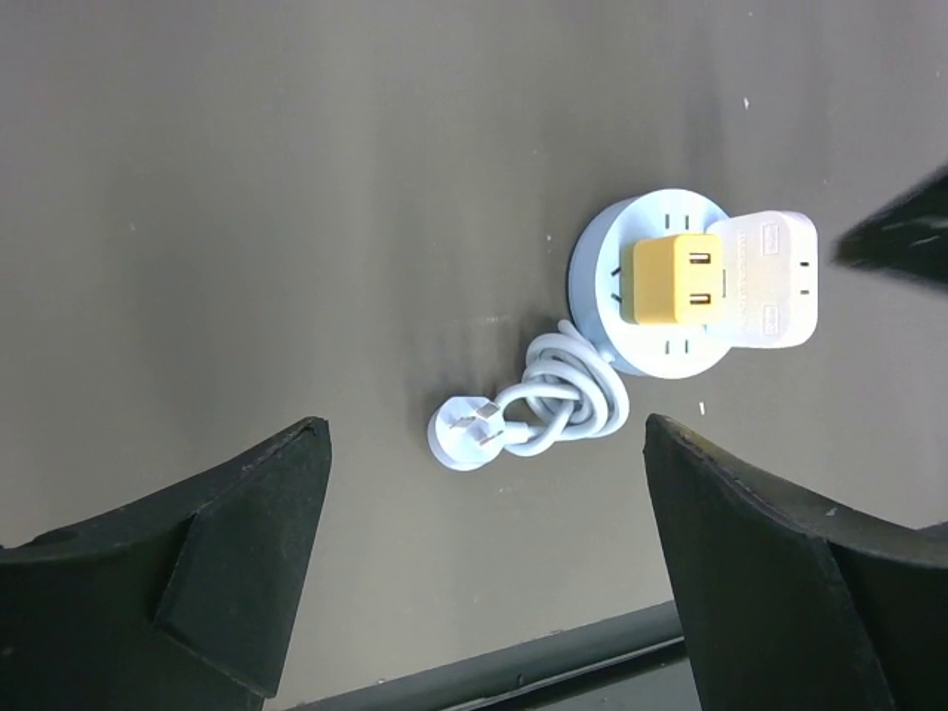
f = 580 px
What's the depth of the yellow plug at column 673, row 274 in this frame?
25.3 centimeters
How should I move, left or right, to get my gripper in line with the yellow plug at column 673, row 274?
right
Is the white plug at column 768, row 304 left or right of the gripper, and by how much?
right by 13.1 centimeters
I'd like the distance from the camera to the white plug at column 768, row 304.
26.8 centimeters
